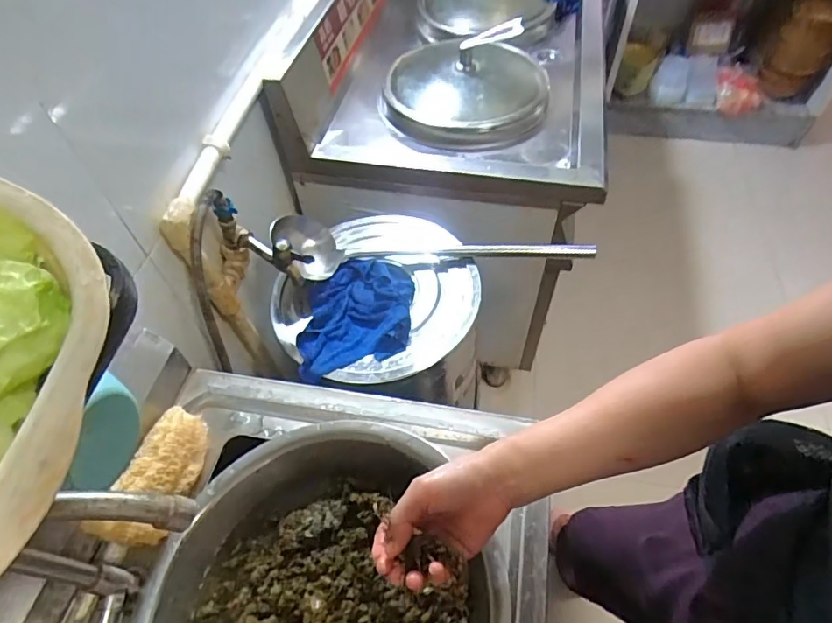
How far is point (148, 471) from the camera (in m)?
0.520
